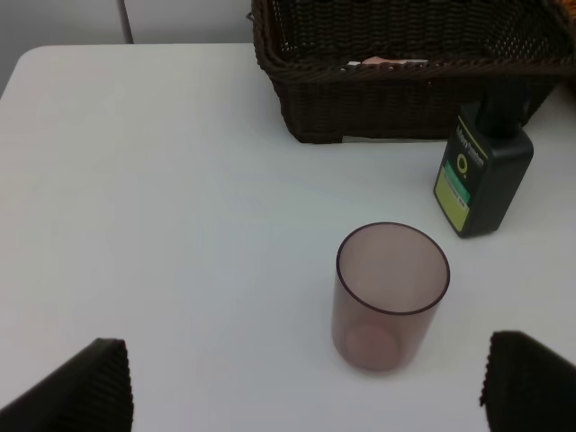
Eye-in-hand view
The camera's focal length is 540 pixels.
| deeper of the spot at pixel x=142, y=119 and the dark basket near x=405, y=81 | spot at pixel x=142, y=119 |
| distance from camera to the cup near x=390, y=295 (cm) | 39.6 |
| the dark bottle near x=482, y=175 / the spot at pixel x=274, y=306 distance (cm) | 18.3 |
| the dark bottle near x=482, y=175 depth estimate (cm) | 40.4 |
| depth of the spot at pixel x=142, y=406 (cm) | 36.1 |
| camera range to the spot at pixel x=274, y=306 (cm) | 41.4 |
| farthest of the spot at pixel x=419, y=348 and the spot at pixel x=365, y=130 | spot at pixel x=365, y=130 |
